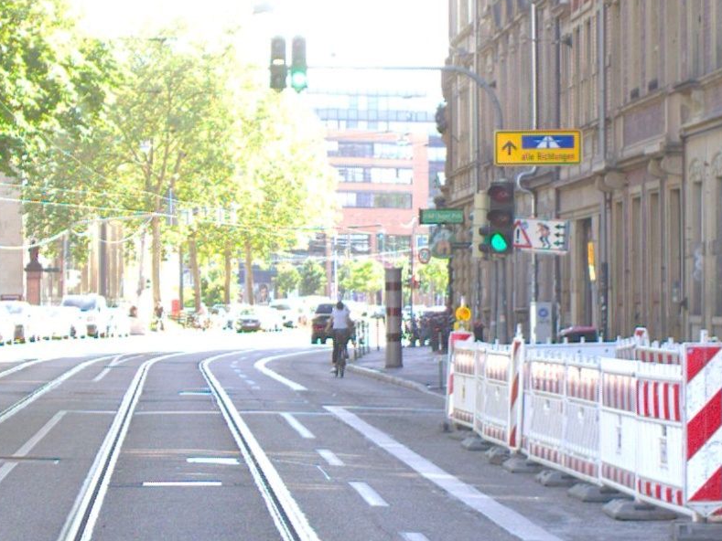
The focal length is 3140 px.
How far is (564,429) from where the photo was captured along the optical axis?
28.6 meters

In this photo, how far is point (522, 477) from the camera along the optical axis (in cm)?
2661

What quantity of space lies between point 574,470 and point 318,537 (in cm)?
739

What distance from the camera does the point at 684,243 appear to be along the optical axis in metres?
49.5

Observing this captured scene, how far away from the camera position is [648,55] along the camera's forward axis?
175 ft

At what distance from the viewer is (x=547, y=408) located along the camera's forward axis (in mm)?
29823

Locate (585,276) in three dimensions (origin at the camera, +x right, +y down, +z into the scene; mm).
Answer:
(4353, 112, 61298)

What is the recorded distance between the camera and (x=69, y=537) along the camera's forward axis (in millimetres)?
19415

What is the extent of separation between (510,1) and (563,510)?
5493 cm

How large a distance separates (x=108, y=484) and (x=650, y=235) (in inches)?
1149

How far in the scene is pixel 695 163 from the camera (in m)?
46.3

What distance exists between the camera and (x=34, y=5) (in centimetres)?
6553

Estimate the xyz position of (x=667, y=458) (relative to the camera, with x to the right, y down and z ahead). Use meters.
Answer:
(2.19, 1.34, 22.58)

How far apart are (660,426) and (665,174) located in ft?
93.1

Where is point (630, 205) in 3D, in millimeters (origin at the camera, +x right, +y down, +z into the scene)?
(4567, -1100, 53657)

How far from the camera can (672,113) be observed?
5010 cm
